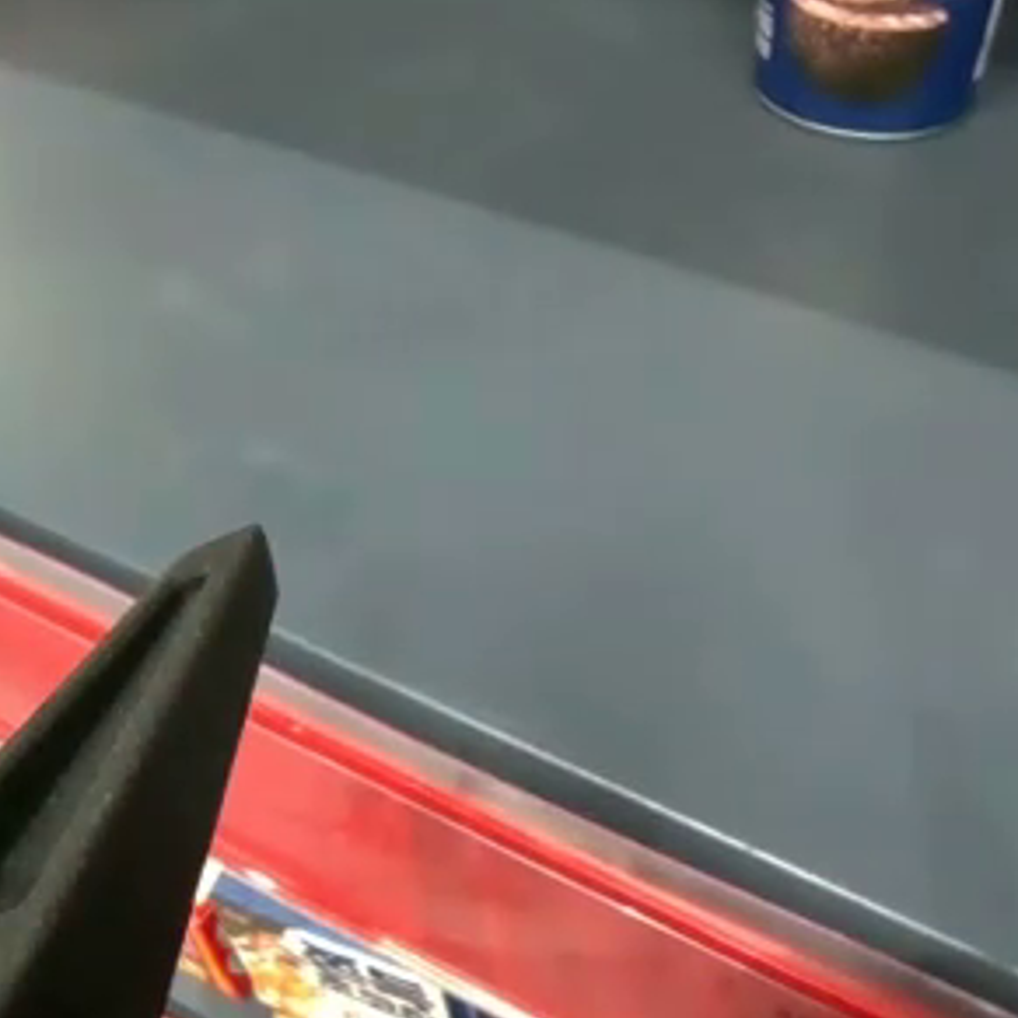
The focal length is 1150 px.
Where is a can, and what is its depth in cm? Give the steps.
Location: (872, 43)
Edge pixels: (757, 57), (988, 57)
Size in pixels = 988 - 757 = 231 px
Physical size ~ 6.1 cm
Depth = focal length * physical size / size in pixels = 1150 * 6.1 / 231 = 30.4 cm
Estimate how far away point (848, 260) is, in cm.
25.5
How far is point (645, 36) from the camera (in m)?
0.32
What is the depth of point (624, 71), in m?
0.31
